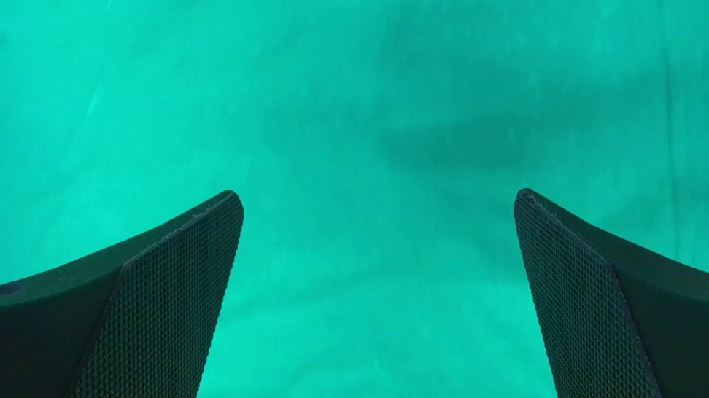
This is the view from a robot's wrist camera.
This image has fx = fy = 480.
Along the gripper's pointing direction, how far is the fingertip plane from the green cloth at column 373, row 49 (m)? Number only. 0.093
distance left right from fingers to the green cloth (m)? 0.004 to the left
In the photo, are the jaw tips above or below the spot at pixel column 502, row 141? below
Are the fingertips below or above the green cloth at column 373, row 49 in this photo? below
